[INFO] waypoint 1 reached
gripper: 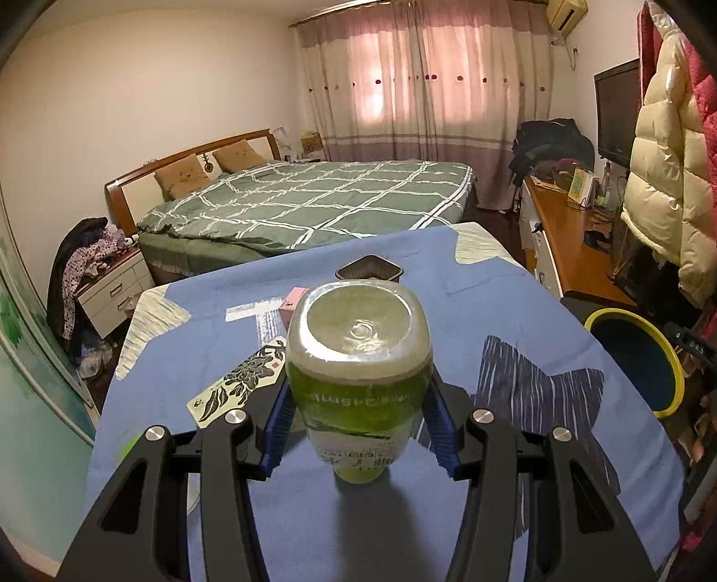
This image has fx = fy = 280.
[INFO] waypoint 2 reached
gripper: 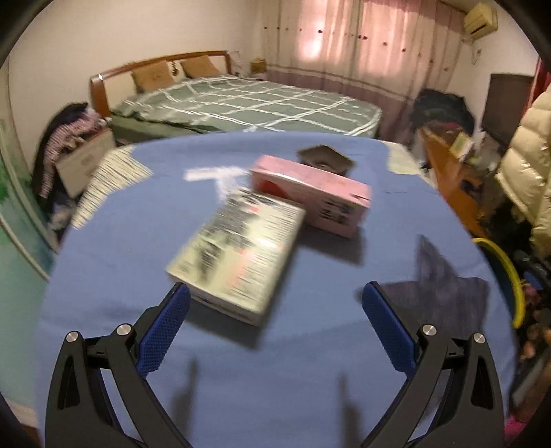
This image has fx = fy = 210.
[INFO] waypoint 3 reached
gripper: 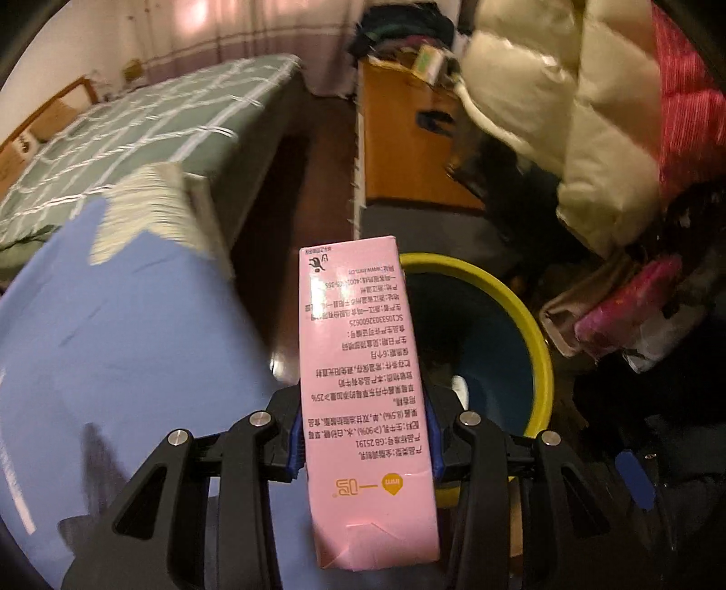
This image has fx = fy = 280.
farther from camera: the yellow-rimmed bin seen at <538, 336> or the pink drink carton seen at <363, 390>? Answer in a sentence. That's the yellow-rimmed bin.
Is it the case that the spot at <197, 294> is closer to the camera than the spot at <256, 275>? yes
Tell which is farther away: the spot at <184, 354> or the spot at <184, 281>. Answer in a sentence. The spot at <184, 281> lies farther out.
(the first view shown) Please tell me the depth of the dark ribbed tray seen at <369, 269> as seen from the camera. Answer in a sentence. Its depth is about 0.37 m.
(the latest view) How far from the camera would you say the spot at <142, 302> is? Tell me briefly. 0.17 m.
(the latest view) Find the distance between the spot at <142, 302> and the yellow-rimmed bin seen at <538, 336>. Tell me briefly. ~0.36 m
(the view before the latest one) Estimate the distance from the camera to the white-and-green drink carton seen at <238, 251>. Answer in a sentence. I'd say 0.15 m.
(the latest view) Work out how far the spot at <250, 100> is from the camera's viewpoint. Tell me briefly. Close to 0.84 m.
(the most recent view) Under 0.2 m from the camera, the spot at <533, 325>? no
